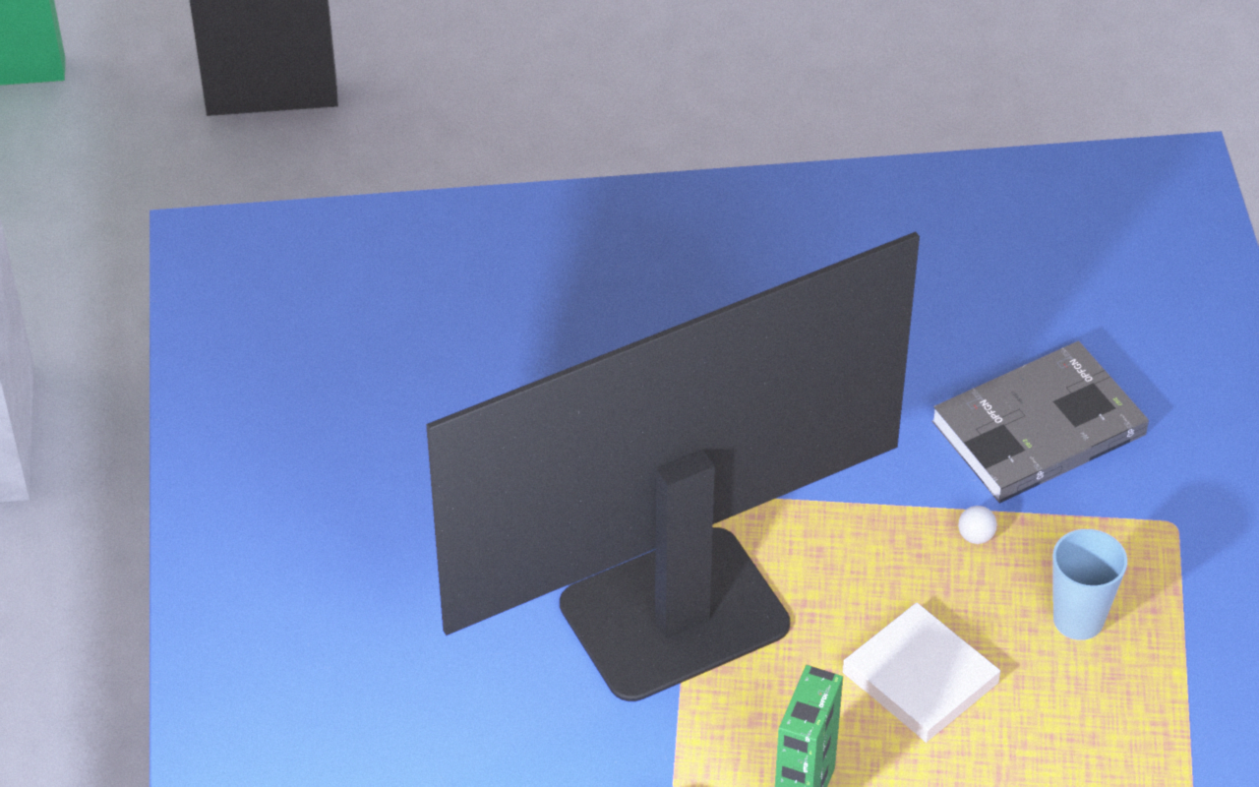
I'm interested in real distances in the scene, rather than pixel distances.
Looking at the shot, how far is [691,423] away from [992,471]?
496mm

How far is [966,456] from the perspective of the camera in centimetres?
351.1

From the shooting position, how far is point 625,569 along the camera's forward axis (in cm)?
340.2

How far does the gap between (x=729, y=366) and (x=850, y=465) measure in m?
0.296

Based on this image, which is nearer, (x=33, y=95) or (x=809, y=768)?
(x=809, y=768)

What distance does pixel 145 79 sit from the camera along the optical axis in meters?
5.041

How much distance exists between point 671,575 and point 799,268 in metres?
0.596

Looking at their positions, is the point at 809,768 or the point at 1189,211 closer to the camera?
the point at 809,768

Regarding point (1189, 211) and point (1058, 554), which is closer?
point (1058, 554)

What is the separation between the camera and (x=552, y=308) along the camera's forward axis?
12.039 feet

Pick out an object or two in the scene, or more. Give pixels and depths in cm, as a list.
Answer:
- monitor (670,469): 314.7 cm
- box (809,731): 306.6 cm

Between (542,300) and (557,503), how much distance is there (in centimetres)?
61.2

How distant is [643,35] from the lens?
201.07 inches

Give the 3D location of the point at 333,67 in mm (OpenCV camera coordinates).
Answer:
(-478, -527, 4925)

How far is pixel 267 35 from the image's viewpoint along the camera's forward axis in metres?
4.859

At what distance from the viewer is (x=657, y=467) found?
3.151 m

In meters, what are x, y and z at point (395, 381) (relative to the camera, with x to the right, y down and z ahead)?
(-0.276, -0.015, 3.595)

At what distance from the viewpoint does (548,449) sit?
9.963 feet
